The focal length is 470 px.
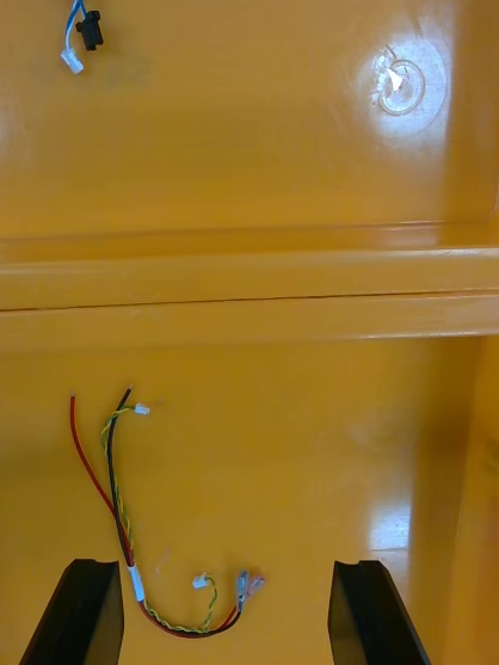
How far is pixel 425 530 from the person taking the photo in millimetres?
260

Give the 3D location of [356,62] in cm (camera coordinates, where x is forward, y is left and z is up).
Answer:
(19.8, -4.4, 11.2)

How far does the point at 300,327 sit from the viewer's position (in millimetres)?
158

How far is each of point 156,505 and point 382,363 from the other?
137 mm

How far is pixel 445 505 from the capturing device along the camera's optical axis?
10.09 inches

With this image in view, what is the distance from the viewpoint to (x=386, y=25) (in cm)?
19.6

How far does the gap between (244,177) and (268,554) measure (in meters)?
0.196

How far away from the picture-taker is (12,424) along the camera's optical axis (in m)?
0.226

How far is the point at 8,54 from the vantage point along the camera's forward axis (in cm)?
18.7

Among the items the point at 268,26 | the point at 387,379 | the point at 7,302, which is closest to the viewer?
the point at 7,302

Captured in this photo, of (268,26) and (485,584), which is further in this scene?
(485,584)

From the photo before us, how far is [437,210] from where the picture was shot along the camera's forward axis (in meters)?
0.217

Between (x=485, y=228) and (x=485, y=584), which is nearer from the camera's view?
(x=485, y=228)

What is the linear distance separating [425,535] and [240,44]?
0.259 meters

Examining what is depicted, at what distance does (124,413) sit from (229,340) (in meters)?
0.098

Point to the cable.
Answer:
(128, 540)

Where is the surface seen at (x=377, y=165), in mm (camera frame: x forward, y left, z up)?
(209, -56, 73)

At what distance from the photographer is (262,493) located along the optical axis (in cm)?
24.6
